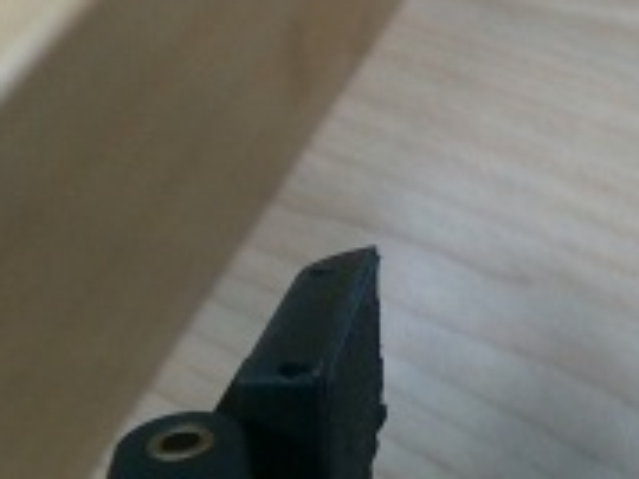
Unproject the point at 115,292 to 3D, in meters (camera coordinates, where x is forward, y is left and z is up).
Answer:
(0.136, 0.033, -0.009)

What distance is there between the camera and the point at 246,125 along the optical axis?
0.156 meters

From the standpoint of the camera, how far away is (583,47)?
190 mm

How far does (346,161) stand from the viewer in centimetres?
18.0

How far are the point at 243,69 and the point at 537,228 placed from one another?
70 millimetres

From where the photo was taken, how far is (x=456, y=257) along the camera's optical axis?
0.538 feet

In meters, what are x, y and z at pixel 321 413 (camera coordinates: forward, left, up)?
(0.074, 0.000, -0.017)

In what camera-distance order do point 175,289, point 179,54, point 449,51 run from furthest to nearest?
point 449,51 > point 175,289 > point 179,54

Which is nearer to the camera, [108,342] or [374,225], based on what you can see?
[108,342]

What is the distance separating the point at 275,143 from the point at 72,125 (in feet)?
0.198

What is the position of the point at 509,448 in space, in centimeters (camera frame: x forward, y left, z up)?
(14.1, -3.6, -4.0)

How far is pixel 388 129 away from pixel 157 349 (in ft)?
0.238

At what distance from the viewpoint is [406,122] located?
0.184 meters

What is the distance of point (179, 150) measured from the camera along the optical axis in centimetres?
13.8

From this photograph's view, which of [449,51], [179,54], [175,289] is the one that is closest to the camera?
[179,54]

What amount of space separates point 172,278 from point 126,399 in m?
0.024

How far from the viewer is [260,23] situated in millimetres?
147

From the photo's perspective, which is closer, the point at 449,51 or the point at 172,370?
the point at 172,370

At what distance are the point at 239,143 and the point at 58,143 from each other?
4.8 centimetres

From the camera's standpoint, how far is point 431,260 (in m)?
0.164

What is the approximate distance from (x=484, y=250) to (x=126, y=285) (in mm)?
73

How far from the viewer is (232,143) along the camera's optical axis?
0.153m

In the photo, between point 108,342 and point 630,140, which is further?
point 630,140
